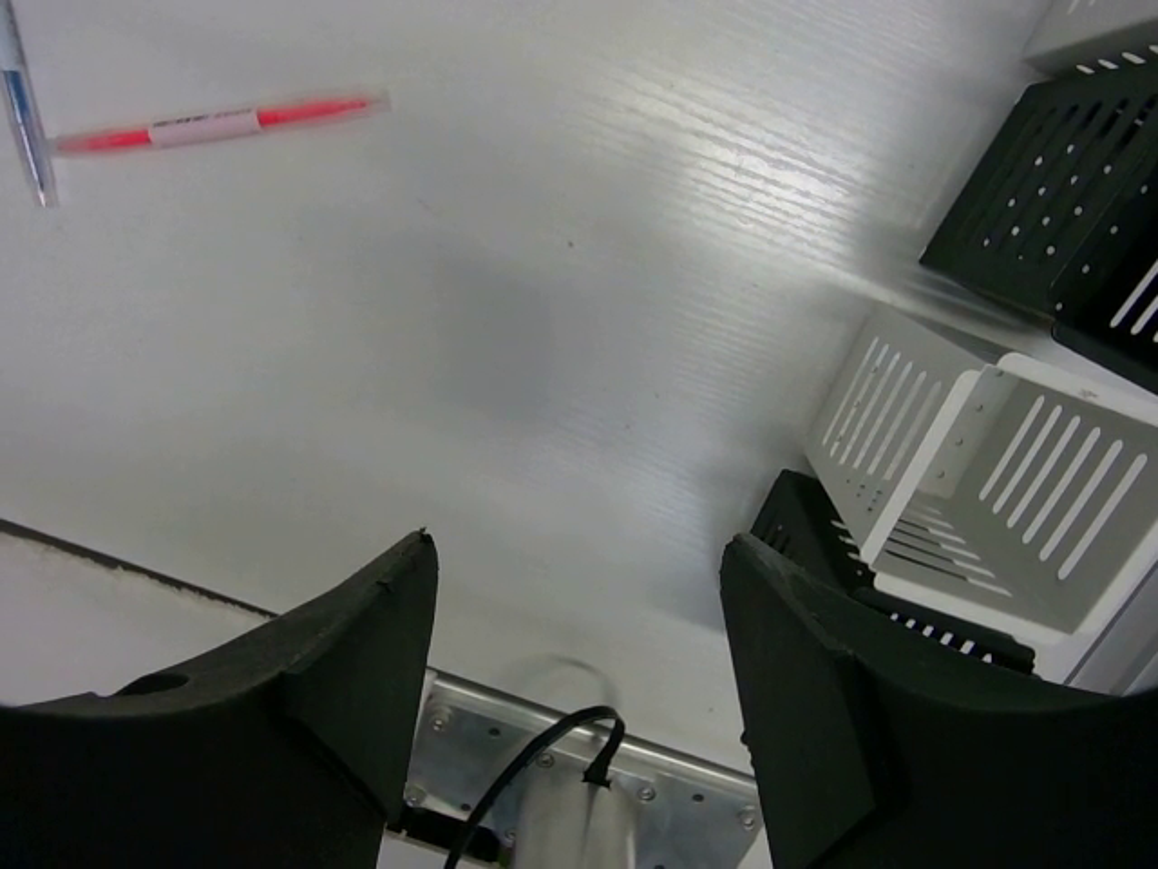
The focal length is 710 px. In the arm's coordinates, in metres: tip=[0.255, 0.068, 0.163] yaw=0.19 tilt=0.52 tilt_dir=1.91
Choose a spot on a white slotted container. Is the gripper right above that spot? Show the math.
White slotted container: pixel (1014, 487)
Spot straight below the gripper: (617, 355)
Error right in the image ≈ 0.165 m
Error up in the image ≈ -0.046 m
Image right, in the arm's axes = (cos(yaw), sin(yaw)) = (cos(0.19), sin(0.19)) = (0.982, 0.189)
Image up, in the arm's axes = (-sin(yaw), cos(yaw)) = (-0.189, 0.982)
Move = error right · image right + error up · image up = 0.165 · (0.982, 0.189) + (-0.046) · (-0.189, 0.982) = (0.171, -0.014) m
Goal = tip + move = (0.255, 0.068) + (0.171, -0.014) = (0.426, 0.054) m
Length of the move = √(0.171² + (-0.014)²) = 0.172 m
Lined up (within 0.02 m)? 0.172 ≥ 0.02, so no
